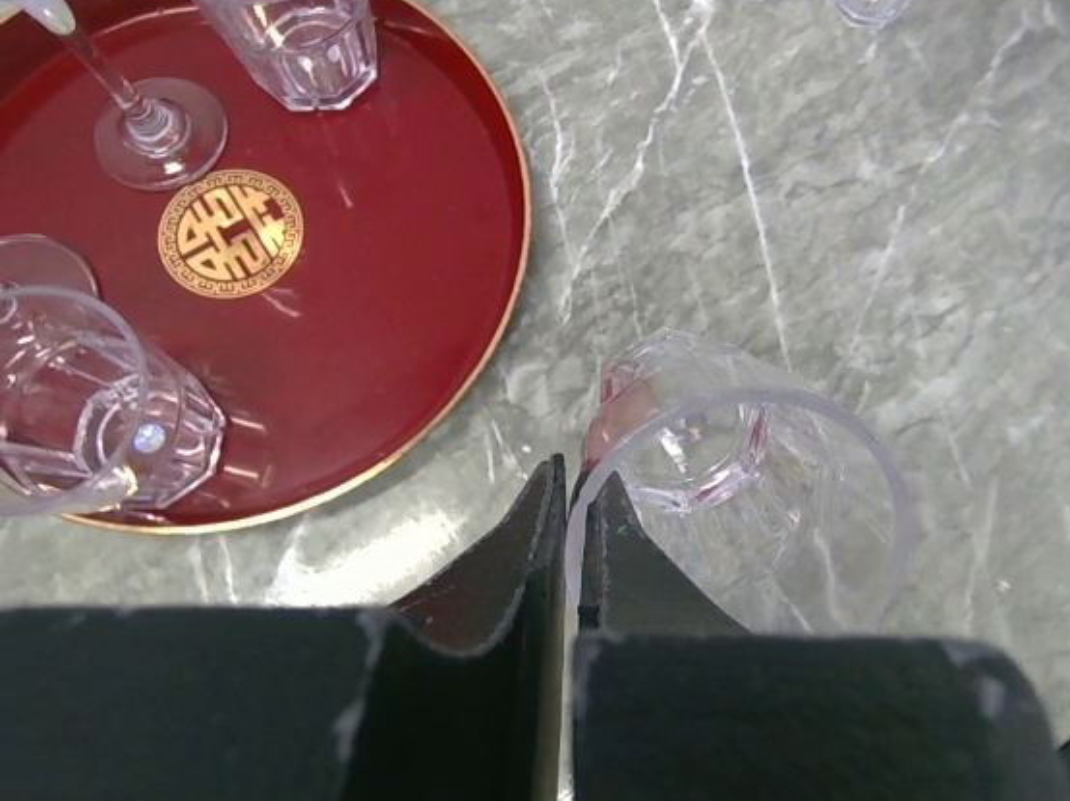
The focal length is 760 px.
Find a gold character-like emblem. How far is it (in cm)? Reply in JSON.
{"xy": [232, 234], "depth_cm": 37.8}
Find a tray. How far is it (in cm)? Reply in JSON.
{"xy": [506, 136], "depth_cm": 38.5}
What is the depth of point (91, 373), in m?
0.33
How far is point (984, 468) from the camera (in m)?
0.39
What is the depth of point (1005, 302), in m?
0.41
